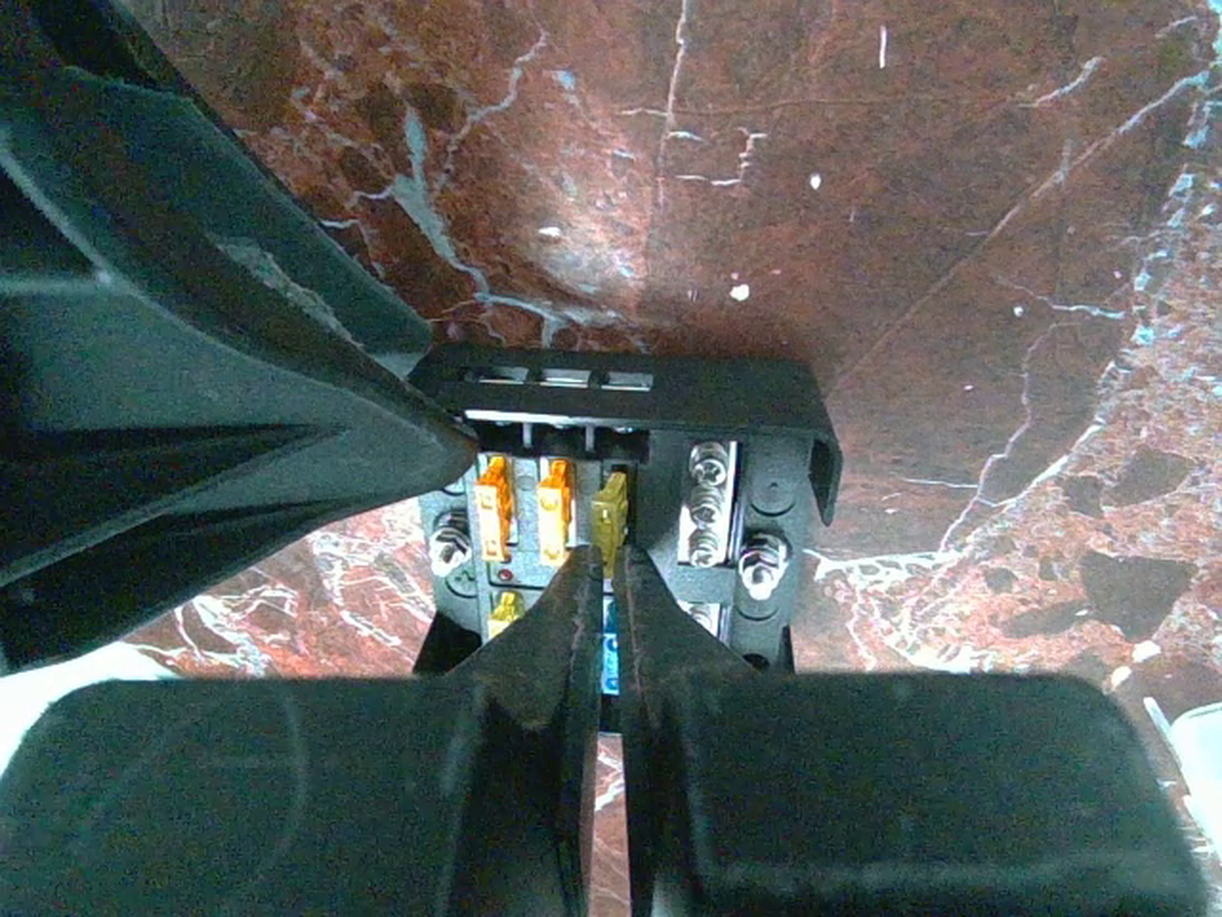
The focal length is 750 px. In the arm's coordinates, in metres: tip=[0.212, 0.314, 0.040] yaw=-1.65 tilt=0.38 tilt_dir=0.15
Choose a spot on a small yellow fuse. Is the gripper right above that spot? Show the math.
Small yellow fuse: at (613, 497)
Where the gripper would land: (605, 475)
Offset right in the picture ≈ 0.006 m
Offset up in the picture ≈ 0.013 m (as if seen from straight overhead; perspective puts the point's pixel below the landing spot)
Picture right, in the arm's axes = (cos(yaw), sin(yaw)) = (cos(-1.65), sin(-1.65)) = (-0.079, -0.997)
Picture up, in the arm's axes = (-sin(yaw), cos(yaw)) = (0.997, -0.079)
Move = offset right × picture right + offset up × picture up = 0.006 × (-0.079, -0.997) + 0.013 × (0.997, -0.079) = (0.012, -0.007) m
Goal = tip + move = (0.212, 0.314) + (0.012, -0.007) = (0.224, 0.307) m
Length of the move = √(0.012² + (-0.007)²) = 0.014 m
Lined up (within 0.02 m)? 0.014 < 0.02, so yes
